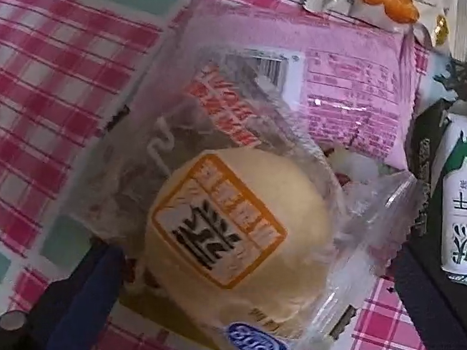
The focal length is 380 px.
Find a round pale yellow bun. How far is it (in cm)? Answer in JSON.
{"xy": [285, 283], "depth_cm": 9.3}
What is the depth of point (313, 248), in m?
0.096
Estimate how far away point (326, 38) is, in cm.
13.7
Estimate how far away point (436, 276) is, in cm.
8.4
